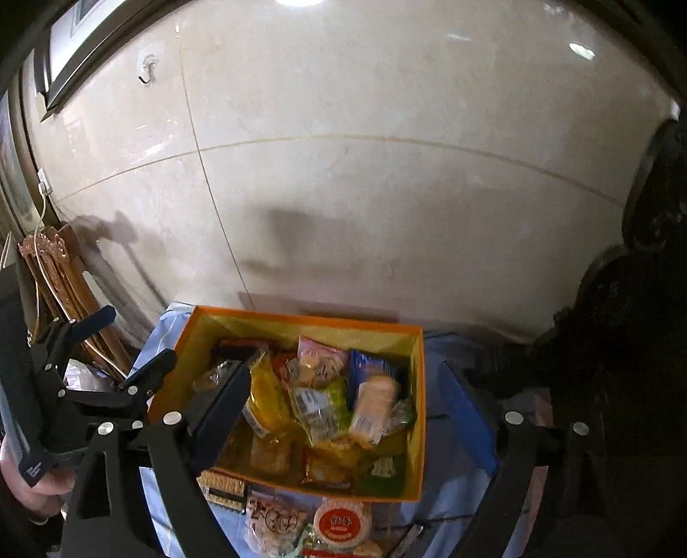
Find the distance between the beige tiled wall at (365, 193) and the camera. Measure in centimeters. Answer: Roughly 27.7cm.
How far is the point at (382, 460) from me, looking through this camera? Measure in centimeters. Answer: Somewhere near 29.5cm.
i need the depth for the pale blue cloth at (447, 498)
Measure in centimeters. Answer: Close to 26.2cm.
How far is the point at (559, 224) from where the picture was taken? Measure in centimeters. Answer: 24.0cm or so.
